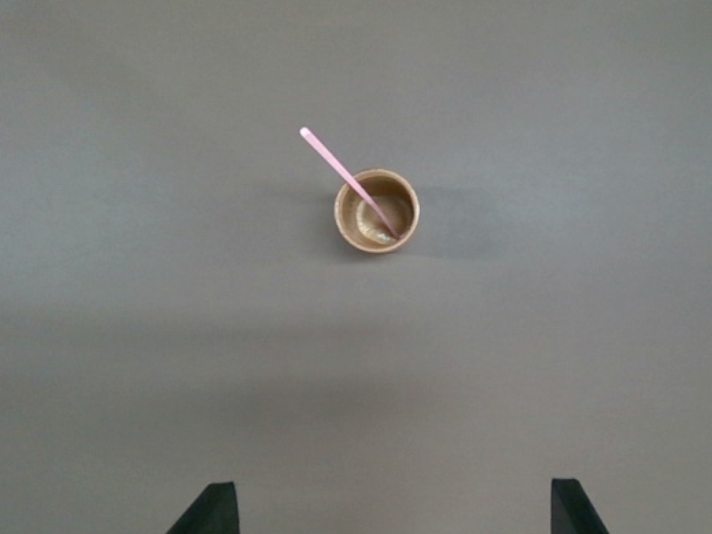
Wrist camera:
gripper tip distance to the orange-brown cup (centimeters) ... 42.6
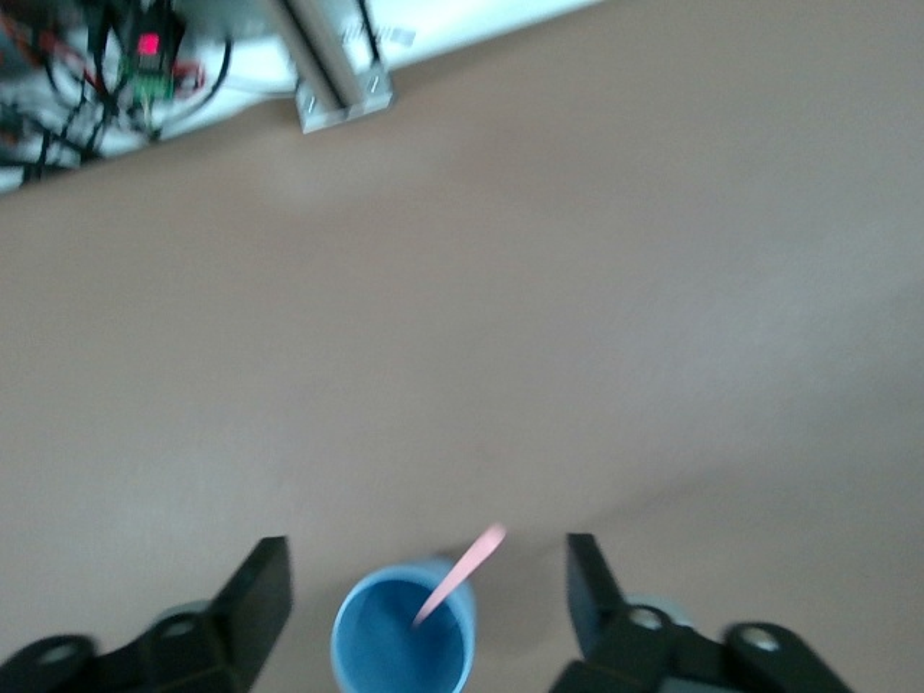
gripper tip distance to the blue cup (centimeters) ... 20.9
